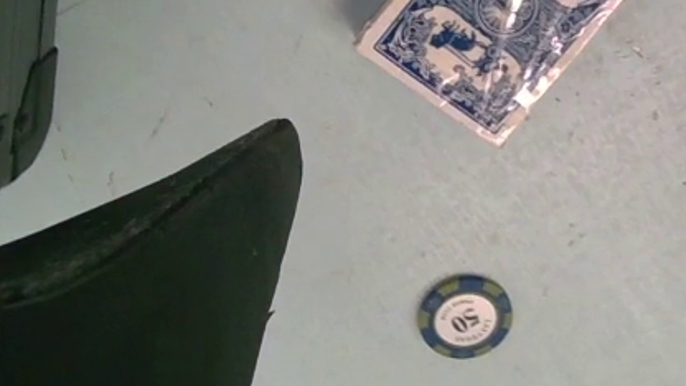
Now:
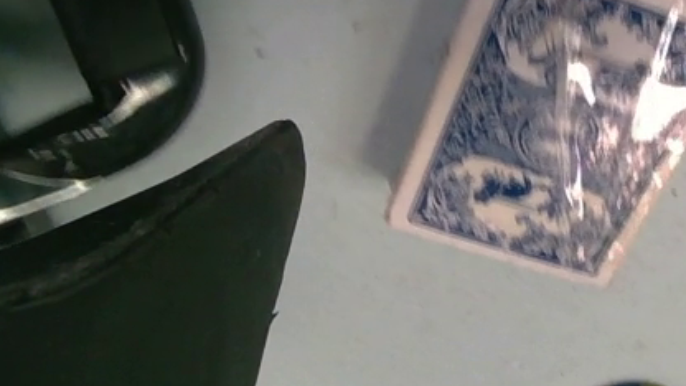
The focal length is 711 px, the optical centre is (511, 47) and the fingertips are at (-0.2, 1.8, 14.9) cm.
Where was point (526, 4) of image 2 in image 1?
out of view
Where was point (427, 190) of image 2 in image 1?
[399, 25]
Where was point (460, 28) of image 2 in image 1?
out of view
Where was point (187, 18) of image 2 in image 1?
out of view
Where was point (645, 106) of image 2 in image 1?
[569, 0]
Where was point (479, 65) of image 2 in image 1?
out of view
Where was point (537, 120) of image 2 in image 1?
out of view
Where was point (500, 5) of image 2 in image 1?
out of view
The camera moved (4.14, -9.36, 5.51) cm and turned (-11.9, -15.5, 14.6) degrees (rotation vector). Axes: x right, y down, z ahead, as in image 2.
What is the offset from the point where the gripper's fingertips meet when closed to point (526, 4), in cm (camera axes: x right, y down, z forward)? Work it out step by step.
In image 1: out of view, so can't triangulate
Estimated depth ≈ 16.0 cm
Right of the camera = (x - centre x) * depth / focal length = (526 - 511) * 16.0 / 711 = 0.3 cm
Down from the camera = (y - centre y) * depth / focal length = (4 - 47) * 16.0 / 711 = -1.0 cm
From the fingertips = (right, down, depth) - fingertips = (0.3, -1.0, 16.0) - (-0.2, 1.8, 14.9) = (0.5, -2.8, 1.1) cm
Between the fingers? no
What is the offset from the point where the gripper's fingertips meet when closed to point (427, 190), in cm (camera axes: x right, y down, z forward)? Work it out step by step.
In image 1: (399, 25)
Lens distortion: small
Corrected for the turn = (399, 25) rotated by (11.9, 15.5, -14.6) degrees = (570, -119)
Disparity in y = -119 - 190 = -309 px
Pixels from centre = -119 - 47 = -166 px
Depth = (focal length * move down - pixels from centre * move ahead) / disparity = (711 * (-9.36) - (-166) * 5.51) / (-309) = (-6654.96 - (-914.66)) / (-309) = -5740.3 / (-309) = 18.6 cm
Right of the camera = (x - centre x) * depth / focal length = (427 - 511) * 18.6 / 711 = -2.2 cm
Down from the camera = (y - centre y) * depth / focal length = (190 - 47) * 18.6 / 711 = 3.7 cm
From the fingertips = (right, down, depth) - fingertips = (-2.2, 3.7, 18.6) - (-0.2, 1.8, 14.9) = (-2.0, 1.9, 3.7) cm
Between the fingers? no
